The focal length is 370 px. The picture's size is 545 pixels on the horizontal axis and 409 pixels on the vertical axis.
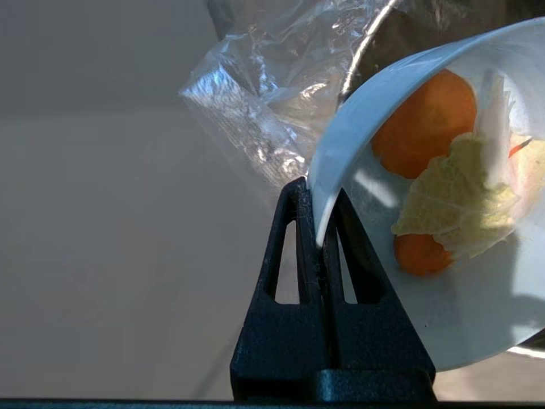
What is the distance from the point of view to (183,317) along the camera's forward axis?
252mm

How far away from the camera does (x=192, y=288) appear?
10.59 inches

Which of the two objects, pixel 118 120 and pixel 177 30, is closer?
pixel 118 120

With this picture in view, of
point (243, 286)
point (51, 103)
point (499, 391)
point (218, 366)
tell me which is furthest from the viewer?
point (499, 391)

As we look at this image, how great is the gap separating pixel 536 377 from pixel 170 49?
550 mm

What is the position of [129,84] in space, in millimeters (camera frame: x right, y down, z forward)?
(-108, -89, 279)

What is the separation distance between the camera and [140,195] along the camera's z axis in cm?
25.4

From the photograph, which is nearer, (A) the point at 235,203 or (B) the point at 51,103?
(B) the point at 51,103

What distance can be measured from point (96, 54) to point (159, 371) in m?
0.22

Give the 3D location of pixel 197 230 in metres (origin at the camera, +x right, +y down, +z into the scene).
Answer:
(-0.060, 0.020, 0.292)

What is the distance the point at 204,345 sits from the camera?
0.26 meters

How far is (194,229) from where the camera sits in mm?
290

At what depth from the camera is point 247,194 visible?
37.3 centimetres

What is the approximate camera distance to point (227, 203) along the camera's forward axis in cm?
33.9

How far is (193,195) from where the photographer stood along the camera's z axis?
0.30m

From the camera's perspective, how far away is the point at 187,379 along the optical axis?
238 millimetres

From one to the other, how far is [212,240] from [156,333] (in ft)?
0.31

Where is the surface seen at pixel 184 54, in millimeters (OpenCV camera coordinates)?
(-85, -143, 356)

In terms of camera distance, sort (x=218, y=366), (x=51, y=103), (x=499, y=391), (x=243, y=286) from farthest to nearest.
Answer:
(x=499, y=391) > (x=243, y=286) > (x=218, y=366) > (x=51, y=103)

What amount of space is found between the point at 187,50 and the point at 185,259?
0.693 ft

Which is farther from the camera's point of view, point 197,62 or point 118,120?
point 197,62

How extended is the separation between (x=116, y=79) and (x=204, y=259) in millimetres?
147

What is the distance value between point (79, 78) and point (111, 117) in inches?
1.18
